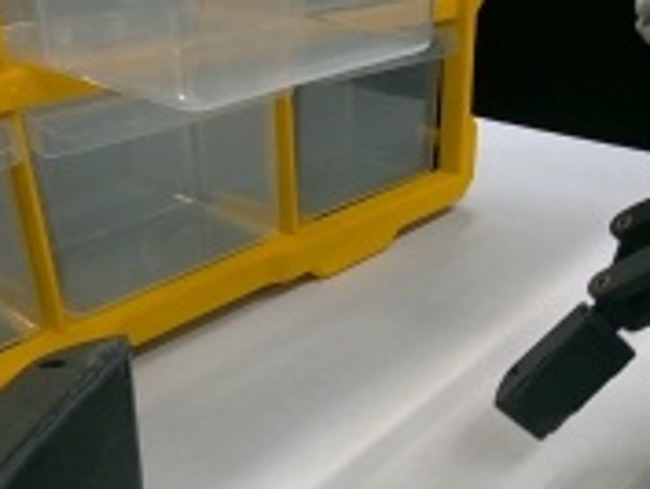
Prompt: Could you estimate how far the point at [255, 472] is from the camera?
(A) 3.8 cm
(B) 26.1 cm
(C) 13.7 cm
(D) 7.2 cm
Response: (B)

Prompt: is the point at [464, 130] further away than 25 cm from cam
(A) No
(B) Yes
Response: (B)

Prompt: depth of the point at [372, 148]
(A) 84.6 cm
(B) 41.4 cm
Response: (B)

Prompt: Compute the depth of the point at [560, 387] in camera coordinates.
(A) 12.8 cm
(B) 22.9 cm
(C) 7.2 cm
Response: (B)

